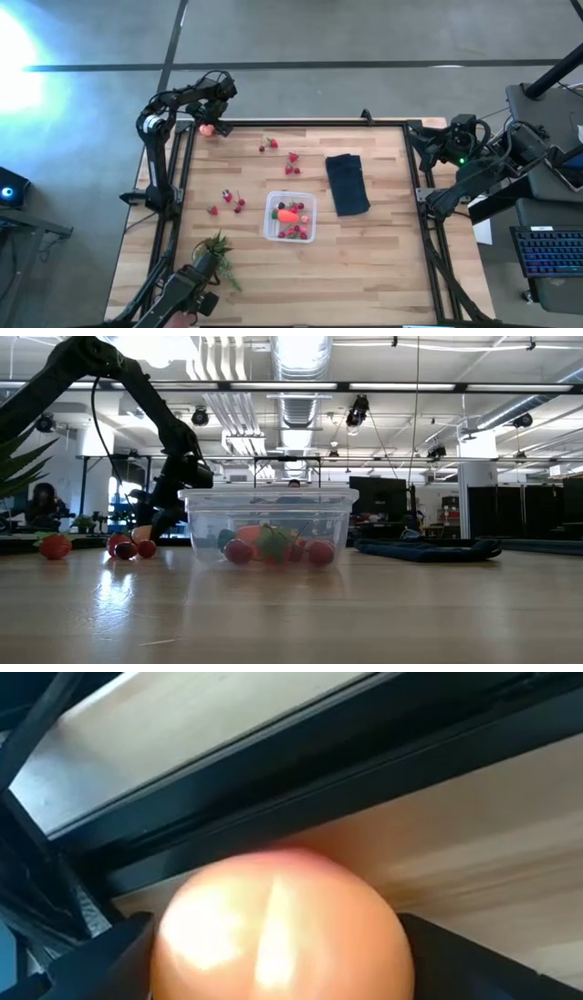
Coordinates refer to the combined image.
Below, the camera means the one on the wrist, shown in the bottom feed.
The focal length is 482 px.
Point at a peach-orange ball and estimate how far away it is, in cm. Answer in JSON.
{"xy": [281, 966], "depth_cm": 8.6}
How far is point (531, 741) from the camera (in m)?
0.083
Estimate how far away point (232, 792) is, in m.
0.103
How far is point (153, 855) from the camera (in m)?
0.114
